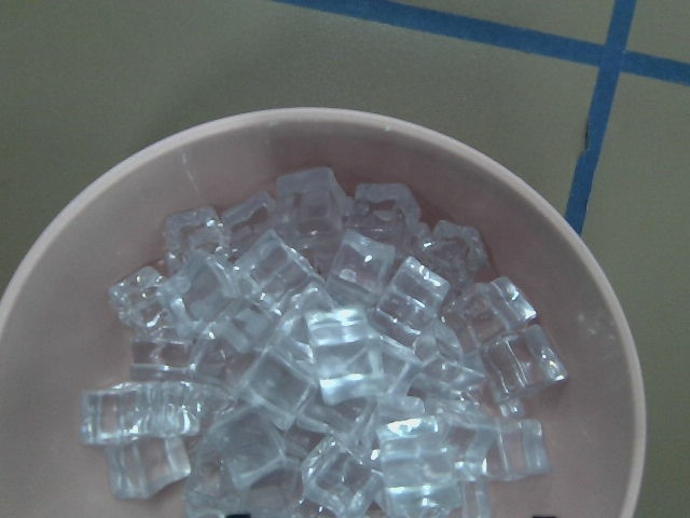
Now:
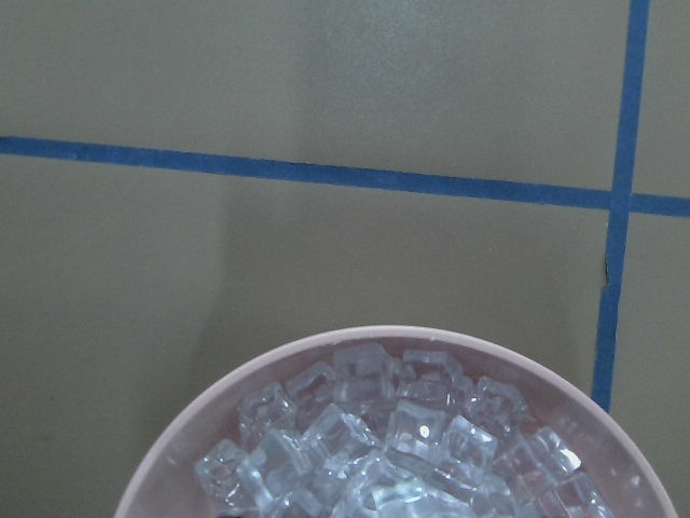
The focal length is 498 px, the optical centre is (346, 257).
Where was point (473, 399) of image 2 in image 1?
[428, 244]
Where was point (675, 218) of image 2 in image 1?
[667, 83]
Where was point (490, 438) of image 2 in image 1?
[441, 283]
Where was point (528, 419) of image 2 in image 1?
[486, 267]
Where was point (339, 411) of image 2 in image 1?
[277, 239]
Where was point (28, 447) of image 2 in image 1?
out of view
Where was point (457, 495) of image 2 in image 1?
[399, 340]
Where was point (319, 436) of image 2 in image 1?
[253, 266]
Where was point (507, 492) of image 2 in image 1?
[454, 344]
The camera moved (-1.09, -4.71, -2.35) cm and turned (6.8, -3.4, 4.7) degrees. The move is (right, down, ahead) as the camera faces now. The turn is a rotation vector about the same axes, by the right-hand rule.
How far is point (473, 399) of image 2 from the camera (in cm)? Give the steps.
In image 1: (428, 244)
Lens distortion: small
With the camera's turn undone = (428, 244) rotated by (-6.8, 3.4, -4.7) degrees = (460, 295)
Parallax in y = 295 - 399 = -104 px
Pixels from centre = 295 - 257 = 38 px
Depth = (focal length * move down - pixels from centre * move ahead) / parallax = (498 * (-4.71) - 38 * (-2.35)) / (-104) = (-2345.58 - (-89.3)) / (-104) = -2256.28 / (-104) = 21.7 cm
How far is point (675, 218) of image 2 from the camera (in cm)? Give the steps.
In image 1: (667, 83)
Lens distortion: small
With the camera's turn undone = (667, 83) rotated by (-6.8, 3.4, -4.7) degrees = (684, 115)
Parallax in y = 115 - 218 = -103 px
Pixels from centre = 115 - 257 = -142 px
Depth = (focal length * move down - pixels from centre * move ahead) / parallax = (498 * (-4.71) - (-142) * (-2.35)) / (-103) = (-2345.58 - 333.7) / (-103) = -2679.28 / (-103) = 26.0 cm
